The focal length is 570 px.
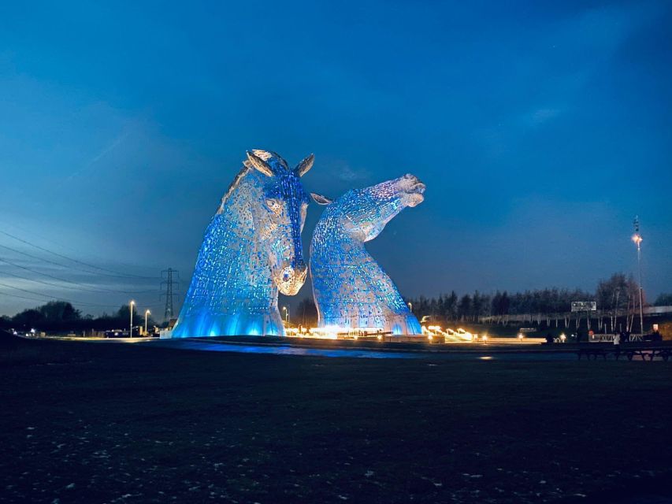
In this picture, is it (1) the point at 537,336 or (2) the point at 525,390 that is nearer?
(2) the point at 525,390

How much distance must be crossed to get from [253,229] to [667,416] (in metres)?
27.1

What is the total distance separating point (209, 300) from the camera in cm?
3556

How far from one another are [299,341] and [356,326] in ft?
25.7

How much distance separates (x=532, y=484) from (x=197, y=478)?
10.6 feet

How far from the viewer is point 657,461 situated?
242 inches

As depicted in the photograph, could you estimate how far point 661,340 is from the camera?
37156 mm

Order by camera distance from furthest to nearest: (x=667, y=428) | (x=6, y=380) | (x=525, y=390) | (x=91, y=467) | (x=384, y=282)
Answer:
(x=384, y=282) → (x=6, y=380) → (x=525, y=390) → (x=667, y=428) → (x=91, y=467)

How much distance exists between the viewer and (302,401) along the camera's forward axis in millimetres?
10609

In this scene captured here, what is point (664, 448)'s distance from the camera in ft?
22.0

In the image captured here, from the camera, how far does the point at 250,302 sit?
34906 millimetres

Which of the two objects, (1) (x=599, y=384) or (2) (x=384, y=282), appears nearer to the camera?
(1) (x=599, y=384)

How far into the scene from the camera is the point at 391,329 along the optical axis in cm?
4016

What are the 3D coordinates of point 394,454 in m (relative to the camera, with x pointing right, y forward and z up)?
(0.66, 6.43, -2.30)

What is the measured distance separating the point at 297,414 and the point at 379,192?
103ft

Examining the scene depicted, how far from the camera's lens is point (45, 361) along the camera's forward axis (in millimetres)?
20359

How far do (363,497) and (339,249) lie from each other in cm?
3468

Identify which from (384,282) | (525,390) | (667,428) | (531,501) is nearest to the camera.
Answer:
(531,501)

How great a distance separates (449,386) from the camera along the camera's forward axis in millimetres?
12844

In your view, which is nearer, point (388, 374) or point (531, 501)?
point (531, 501)

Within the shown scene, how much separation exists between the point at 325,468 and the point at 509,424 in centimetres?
347

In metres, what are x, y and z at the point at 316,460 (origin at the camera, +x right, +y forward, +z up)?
(-0.21, 6.18, -2.27)

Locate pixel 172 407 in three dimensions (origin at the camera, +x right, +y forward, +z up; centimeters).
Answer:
(-289, 998, -274)
